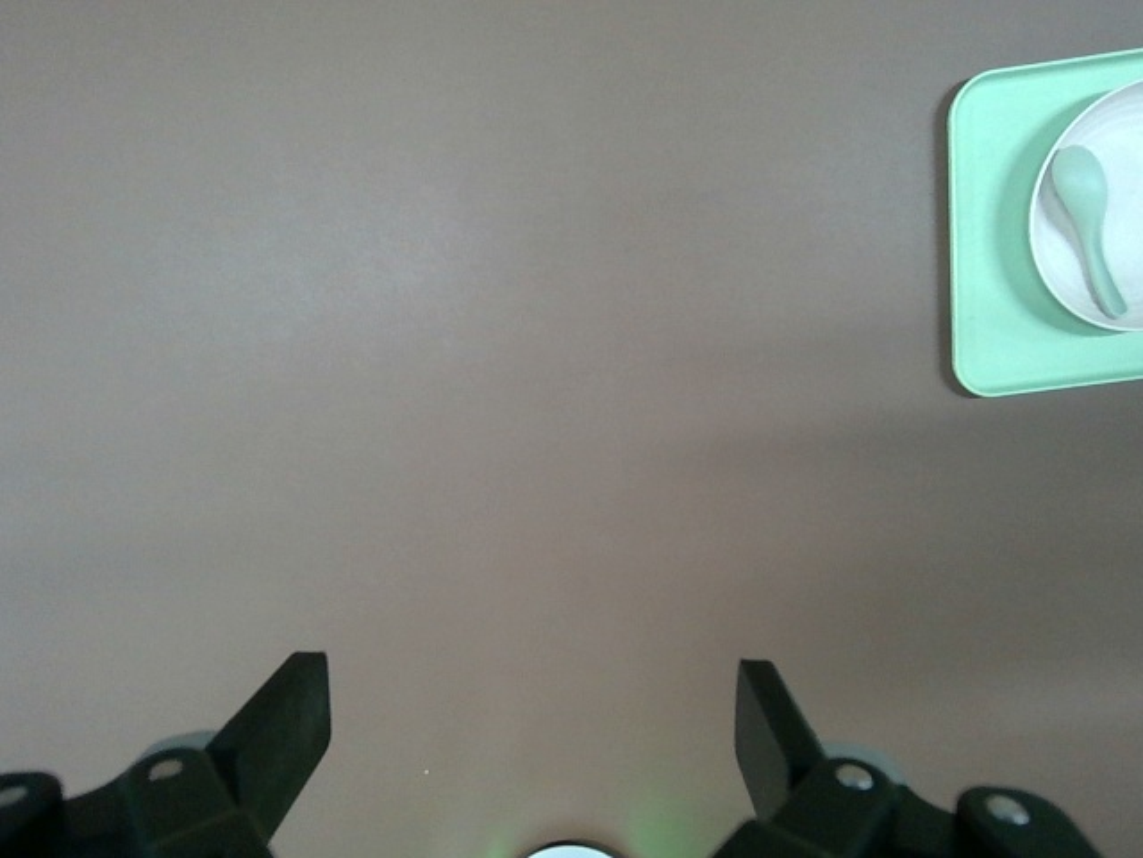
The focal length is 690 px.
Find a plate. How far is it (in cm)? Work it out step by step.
Pixel: (1068, 269)
Edges: (1085, 109), (1085, 320)
Apparent size = 320 − 109 = 211 px
True size ≈ 16.8 cm
Depth = focal length × true size / apparent size = 690 × 16.8 / 211 = 54.9 cm
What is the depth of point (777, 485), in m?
0.629
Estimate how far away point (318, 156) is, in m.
0.582
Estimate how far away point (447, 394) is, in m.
0.618
